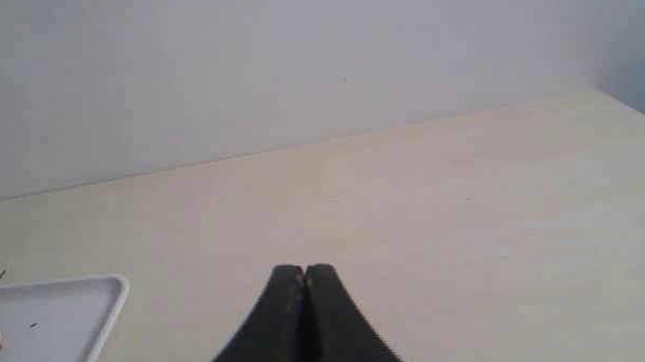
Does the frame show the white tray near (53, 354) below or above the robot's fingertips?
below
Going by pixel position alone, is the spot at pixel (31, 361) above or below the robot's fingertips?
below
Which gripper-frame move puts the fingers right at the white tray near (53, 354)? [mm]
left 199, down 229, forward 249
